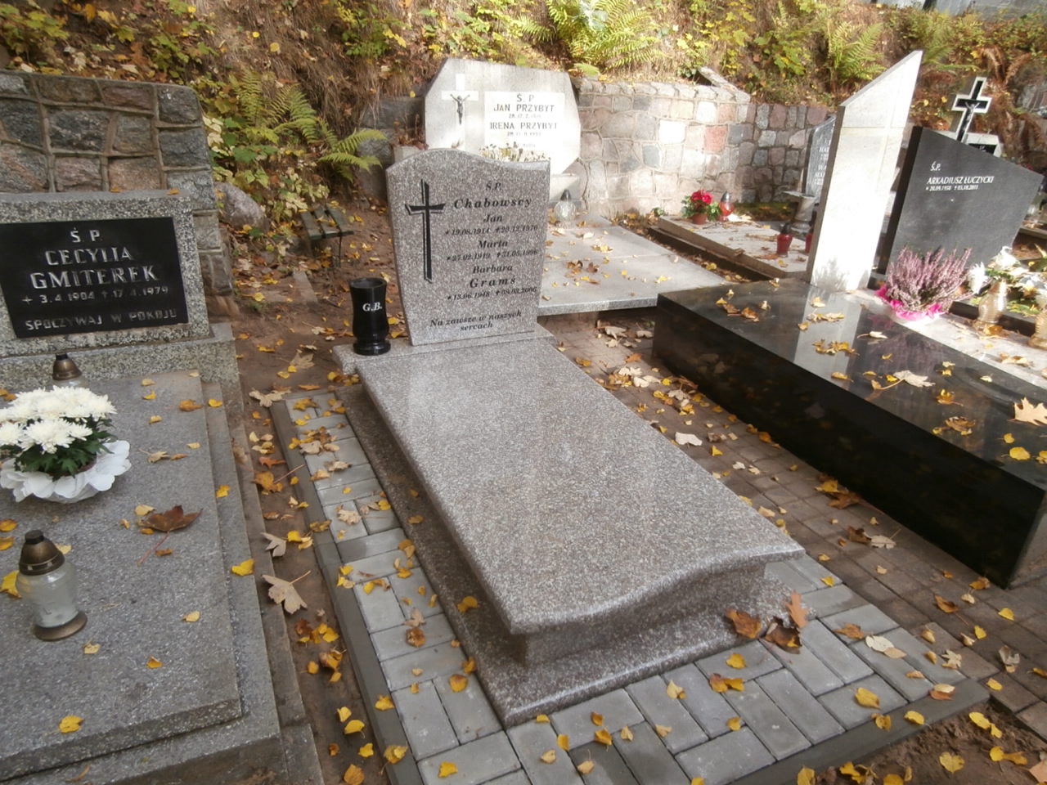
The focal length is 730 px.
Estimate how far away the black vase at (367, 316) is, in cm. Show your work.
Edge pixels: (367, 276), (372, 356)
Real span ≈ 31.1 cm
Span in pixels = √((372 - 367)² + (356 - 276)²) = 80 px
Depth = focal length · real span / span in pixels = 730 · 31.1 / 80 = 283.8 cm
